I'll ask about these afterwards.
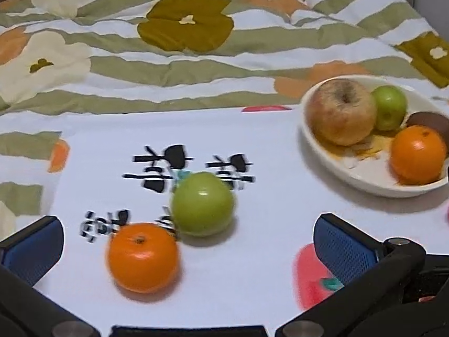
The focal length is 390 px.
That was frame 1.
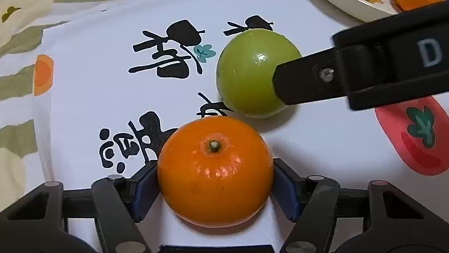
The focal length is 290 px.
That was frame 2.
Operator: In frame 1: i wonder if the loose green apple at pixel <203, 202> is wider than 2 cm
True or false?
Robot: true
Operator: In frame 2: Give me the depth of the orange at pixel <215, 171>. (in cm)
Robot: about 12.0 cm
